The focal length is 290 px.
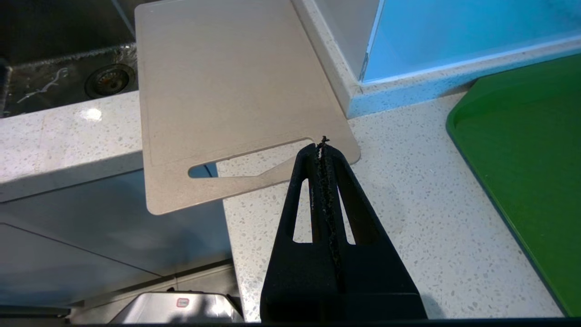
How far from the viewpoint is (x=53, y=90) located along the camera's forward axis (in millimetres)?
716

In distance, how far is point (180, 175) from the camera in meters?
0.33

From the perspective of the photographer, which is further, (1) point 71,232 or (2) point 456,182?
(1) point 71,232

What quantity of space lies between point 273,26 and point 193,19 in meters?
0.13

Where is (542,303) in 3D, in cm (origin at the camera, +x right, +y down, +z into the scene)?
(22.2, 12.2, 25.5)

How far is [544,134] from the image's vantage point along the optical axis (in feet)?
1.11

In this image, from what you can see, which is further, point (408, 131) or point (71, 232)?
point (71, 232)

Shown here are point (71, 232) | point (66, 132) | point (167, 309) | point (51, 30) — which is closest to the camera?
point (66, 132)

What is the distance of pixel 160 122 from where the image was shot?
37.0 centimetres

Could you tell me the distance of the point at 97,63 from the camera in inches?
30.03

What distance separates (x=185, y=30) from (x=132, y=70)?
38.4cm

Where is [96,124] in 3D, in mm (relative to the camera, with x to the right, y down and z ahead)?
(-253, -53, 382)

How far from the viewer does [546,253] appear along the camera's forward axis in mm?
271

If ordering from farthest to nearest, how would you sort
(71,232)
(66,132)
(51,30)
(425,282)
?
1. (51,30)
2. (71,232)
3. (66,132)
4. (425,282)

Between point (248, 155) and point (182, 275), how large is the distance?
0.97 meters

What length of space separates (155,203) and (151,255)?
0.52 metres

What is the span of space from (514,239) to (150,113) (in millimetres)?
432

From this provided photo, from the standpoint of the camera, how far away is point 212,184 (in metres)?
0.33

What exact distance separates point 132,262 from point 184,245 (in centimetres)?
15.0

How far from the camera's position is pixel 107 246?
625 mm

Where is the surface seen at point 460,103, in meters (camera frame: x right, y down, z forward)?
(0.206, -0.074, 0.350)

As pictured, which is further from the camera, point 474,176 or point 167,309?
point 167,309

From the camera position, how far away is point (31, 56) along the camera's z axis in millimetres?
745
